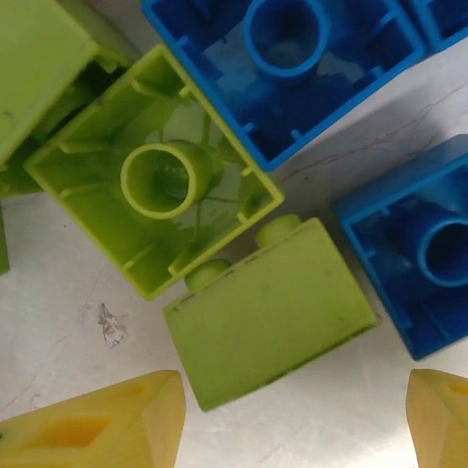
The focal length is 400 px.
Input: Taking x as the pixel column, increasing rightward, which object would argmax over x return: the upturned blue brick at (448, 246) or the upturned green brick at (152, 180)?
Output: the upturned blue brick
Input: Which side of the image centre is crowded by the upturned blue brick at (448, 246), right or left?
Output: right
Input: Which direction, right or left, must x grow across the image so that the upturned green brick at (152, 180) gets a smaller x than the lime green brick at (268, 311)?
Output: right
